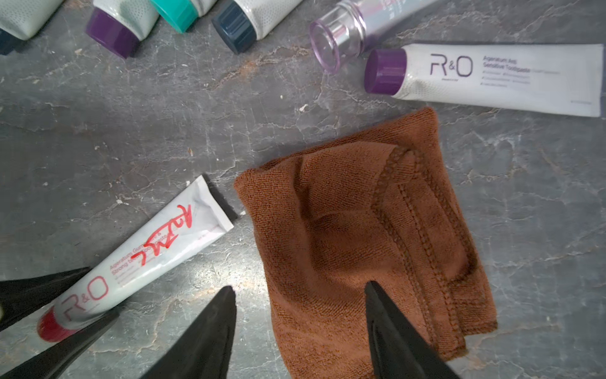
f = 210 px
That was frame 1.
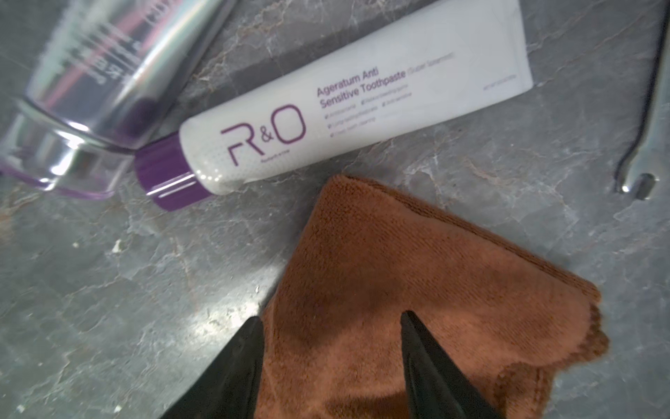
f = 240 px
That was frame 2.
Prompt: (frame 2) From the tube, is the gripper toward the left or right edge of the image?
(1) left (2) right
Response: 1

